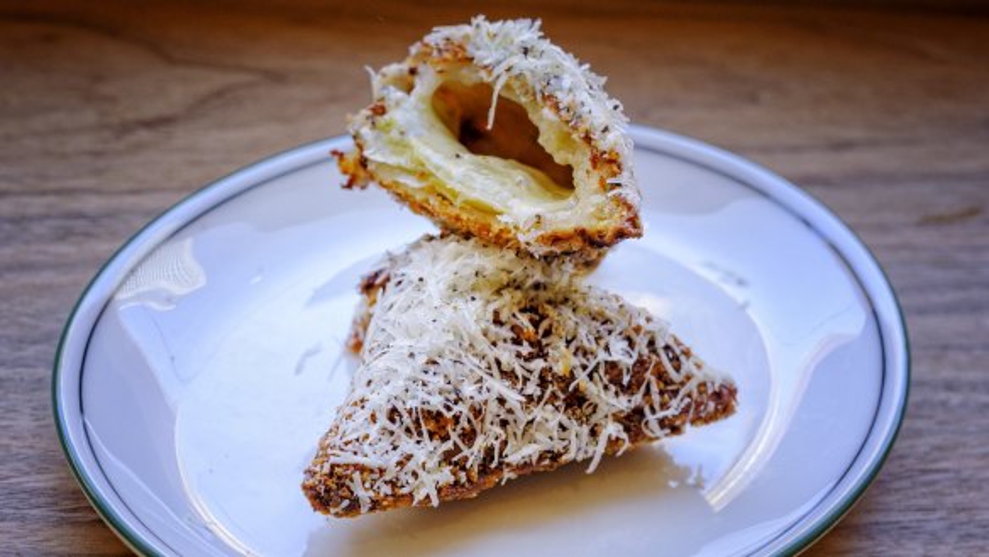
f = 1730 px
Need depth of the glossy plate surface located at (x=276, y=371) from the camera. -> Approximately 38.2 centimeters.
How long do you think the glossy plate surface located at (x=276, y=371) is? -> 18.5 centimeters.
